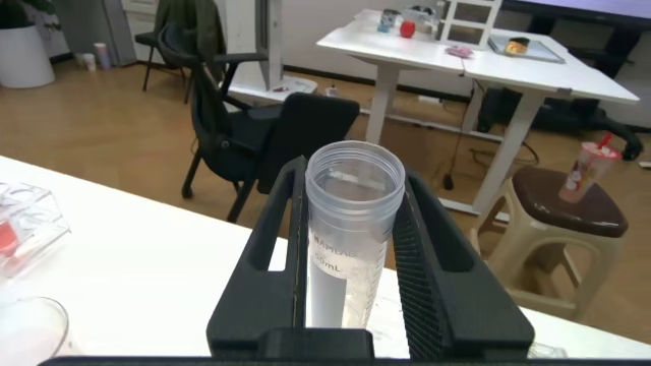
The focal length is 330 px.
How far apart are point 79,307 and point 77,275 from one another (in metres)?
0.049

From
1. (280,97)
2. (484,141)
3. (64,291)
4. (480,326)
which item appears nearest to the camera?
(480,326)

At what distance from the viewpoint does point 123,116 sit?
2211mm

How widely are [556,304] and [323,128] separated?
973 mm

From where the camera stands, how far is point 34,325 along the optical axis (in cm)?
24.4

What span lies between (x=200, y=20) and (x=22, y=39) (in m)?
1.240

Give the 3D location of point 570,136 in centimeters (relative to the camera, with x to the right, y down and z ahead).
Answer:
(192.4, -38.9, 254.5)

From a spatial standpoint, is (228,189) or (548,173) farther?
(228,189)

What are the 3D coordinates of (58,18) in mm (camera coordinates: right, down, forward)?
(-2217, -1407, 2738)

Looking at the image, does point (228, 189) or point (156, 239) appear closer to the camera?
point (156, 239)

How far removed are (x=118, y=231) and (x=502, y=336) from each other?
19.03 inches

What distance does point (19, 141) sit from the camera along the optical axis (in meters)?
1.868

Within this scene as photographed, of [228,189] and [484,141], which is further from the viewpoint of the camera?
[484,141]

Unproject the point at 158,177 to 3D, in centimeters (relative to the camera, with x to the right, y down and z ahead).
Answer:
(-85.4, -4.8, 170.4)

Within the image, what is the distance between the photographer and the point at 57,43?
283.6 centimetres

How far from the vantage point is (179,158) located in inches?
73.49

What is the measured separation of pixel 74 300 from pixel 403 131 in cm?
221.7

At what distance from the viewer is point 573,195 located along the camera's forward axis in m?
0.992

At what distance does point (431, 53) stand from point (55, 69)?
10.114 feet

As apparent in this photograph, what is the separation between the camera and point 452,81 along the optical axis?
2.908 metres

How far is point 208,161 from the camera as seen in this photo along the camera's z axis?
3.566 ft

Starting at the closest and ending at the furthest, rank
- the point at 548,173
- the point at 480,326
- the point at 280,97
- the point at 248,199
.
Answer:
the point at 480,326
the point at 548,173
the point at 248,199
the point at 280,97

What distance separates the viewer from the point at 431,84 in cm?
297.6
